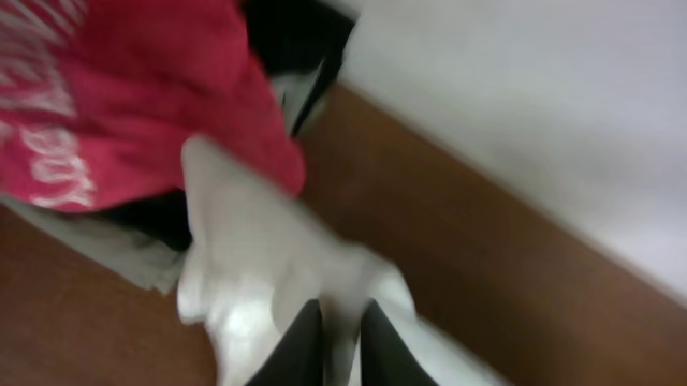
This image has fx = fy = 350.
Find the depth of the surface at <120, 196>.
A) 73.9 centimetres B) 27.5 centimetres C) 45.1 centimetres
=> B
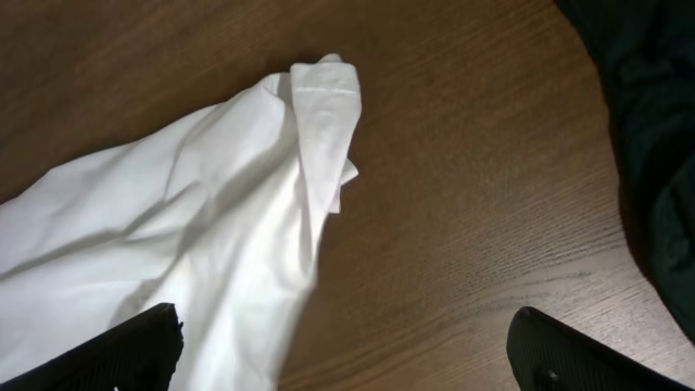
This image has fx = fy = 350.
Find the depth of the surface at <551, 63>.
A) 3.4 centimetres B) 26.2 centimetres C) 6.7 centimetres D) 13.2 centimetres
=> B
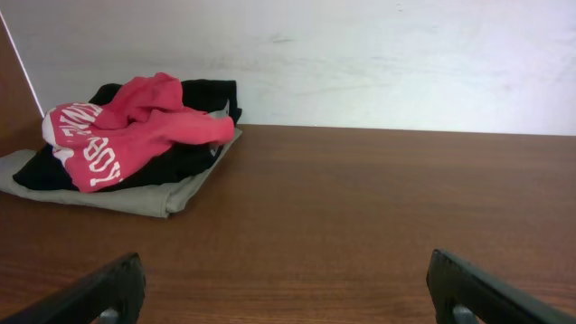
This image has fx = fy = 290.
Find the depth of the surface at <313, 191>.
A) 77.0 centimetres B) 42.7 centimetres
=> B
